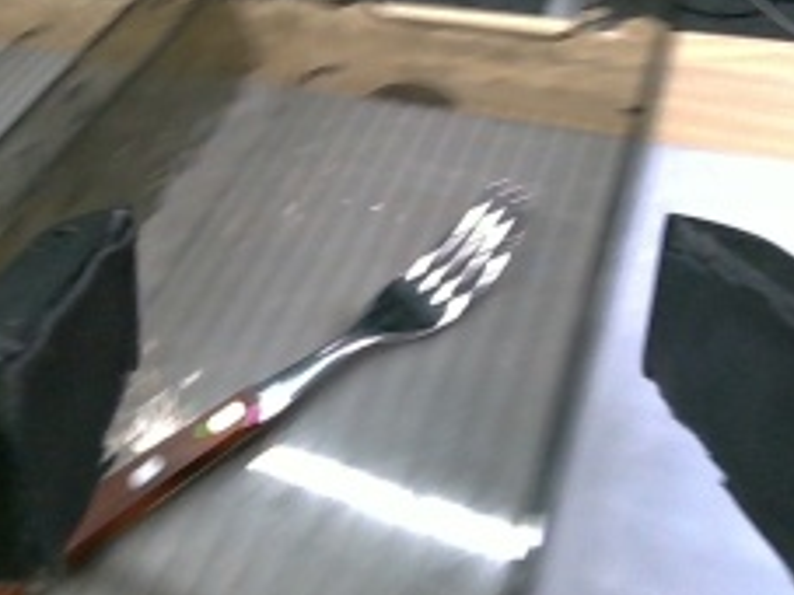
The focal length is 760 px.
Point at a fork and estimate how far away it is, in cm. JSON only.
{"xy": [449, 278], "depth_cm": 25.6}
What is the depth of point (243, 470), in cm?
22.4
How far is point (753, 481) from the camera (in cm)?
7.9
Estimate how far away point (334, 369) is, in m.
0.242
